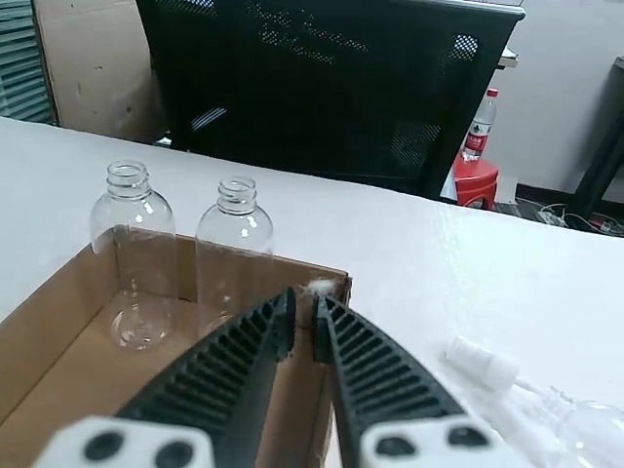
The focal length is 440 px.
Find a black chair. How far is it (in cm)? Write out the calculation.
Location: (321, 88)
Opposite edges: (162, 99), (481, 99)
Size in pixels = 481 - 162 = 319 px
Physical size ≈ 48.5 cm
Distance = focal length * physical size / size in pixels = 440 * 48.5 / 319 = 66.9 cm
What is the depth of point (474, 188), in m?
1.471
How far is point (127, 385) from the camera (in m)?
0.250
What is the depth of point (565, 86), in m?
2.020
